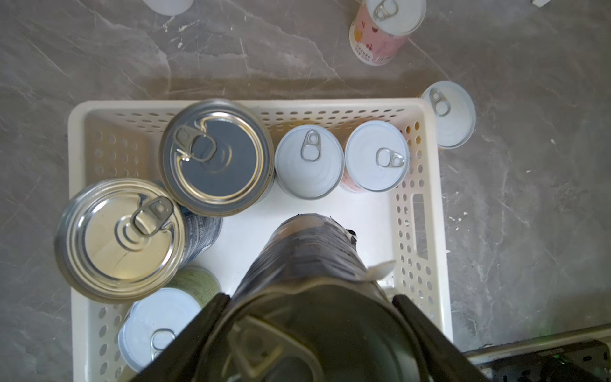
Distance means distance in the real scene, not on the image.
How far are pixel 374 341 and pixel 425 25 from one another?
0.409m

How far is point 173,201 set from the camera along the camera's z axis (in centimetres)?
16.2

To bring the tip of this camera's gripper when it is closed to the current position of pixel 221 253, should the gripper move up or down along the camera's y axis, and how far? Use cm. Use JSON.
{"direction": "down", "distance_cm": 3.0}

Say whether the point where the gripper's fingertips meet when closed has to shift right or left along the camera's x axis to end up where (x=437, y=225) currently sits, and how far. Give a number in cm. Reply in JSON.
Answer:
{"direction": "right", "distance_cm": 13.6}

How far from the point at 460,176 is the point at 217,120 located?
1.117ft

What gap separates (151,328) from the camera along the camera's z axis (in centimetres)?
20.0

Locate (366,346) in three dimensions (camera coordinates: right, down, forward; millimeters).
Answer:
(18, 46, 65)

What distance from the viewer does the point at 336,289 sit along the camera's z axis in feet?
0.219

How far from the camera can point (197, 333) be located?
7.2 cm

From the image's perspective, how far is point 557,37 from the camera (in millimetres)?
359

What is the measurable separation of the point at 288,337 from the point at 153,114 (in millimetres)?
224

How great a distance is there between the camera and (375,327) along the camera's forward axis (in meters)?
0.066

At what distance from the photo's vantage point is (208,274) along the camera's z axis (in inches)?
10.18

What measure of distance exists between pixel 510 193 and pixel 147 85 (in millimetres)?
537

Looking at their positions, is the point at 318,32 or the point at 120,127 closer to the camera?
the point at 120,127

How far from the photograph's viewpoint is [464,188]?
1.056 ft

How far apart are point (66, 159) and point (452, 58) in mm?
537

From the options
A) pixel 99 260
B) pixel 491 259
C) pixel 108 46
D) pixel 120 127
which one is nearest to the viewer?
pixel 99 260

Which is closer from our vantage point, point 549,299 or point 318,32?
point 318,32

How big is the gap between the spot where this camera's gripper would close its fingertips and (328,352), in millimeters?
31

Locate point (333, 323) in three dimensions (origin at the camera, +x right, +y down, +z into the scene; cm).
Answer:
(0.8, 4.0, 6.6)

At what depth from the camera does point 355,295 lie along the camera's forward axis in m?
0.067

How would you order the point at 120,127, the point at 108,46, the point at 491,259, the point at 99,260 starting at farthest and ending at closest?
the point at 491,259
the point at 108,46
the point at 120,127
the point at 99,260

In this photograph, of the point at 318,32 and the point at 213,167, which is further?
the point at 318,32

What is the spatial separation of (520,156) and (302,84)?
1.178ft

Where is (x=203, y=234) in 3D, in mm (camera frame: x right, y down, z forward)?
(-94, 42, 194)

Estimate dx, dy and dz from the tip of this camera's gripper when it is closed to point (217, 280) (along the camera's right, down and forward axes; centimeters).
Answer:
(-11.2, 6.1, 16.9)
